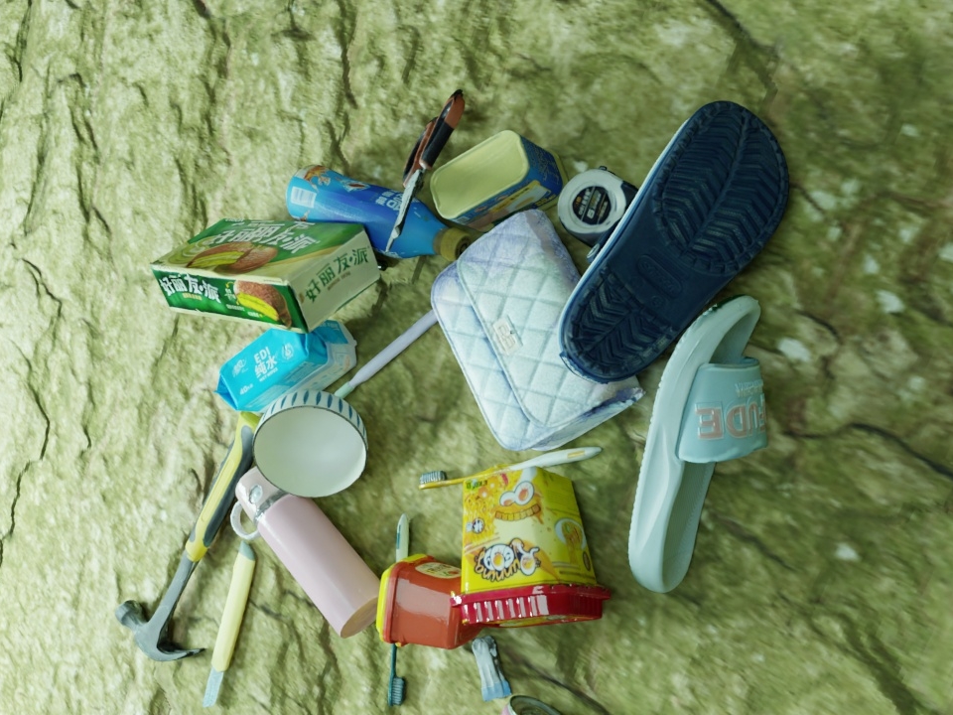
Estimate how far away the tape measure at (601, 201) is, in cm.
80.7
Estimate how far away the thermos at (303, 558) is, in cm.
94.5
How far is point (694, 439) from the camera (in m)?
0.673
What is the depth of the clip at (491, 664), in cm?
84.5
